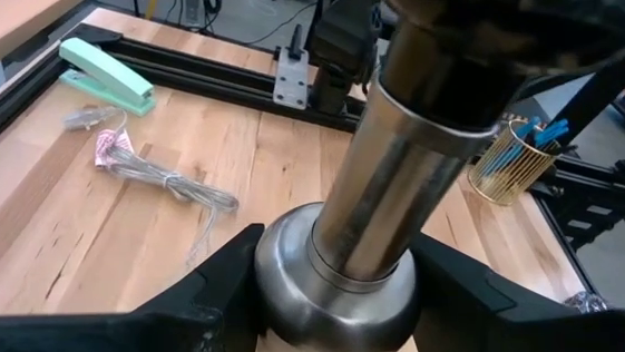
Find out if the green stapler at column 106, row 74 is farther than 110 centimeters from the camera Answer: nope
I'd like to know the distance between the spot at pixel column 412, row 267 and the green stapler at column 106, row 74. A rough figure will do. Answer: 48 centimeters
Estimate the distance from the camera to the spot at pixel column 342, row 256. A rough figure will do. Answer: 7 centimeters
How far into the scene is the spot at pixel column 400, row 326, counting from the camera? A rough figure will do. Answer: 8 centimeters
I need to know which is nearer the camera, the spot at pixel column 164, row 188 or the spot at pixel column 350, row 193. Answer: the spot at pixel column 350, row 193
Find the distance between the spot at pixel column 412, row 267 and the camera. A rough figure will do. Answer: 9 centimeters
